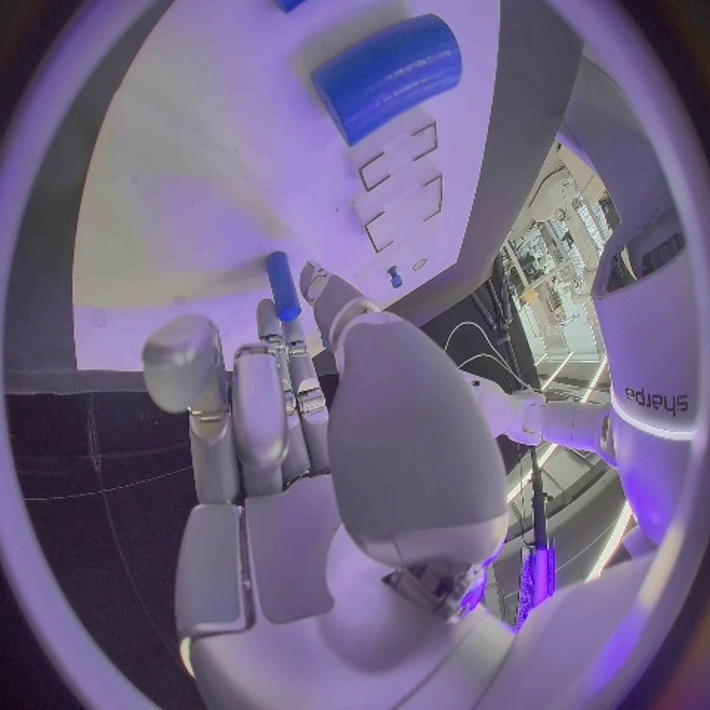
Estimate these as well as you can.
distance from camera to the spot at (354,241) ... 0.171 m
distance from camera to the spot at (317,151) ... 0.089 m
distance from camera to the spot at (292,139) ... 0.078 m
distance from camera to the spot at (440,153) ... 0.112 m
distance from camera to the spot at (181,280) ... 0.108 m
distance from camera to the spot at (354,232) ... 0.160 m
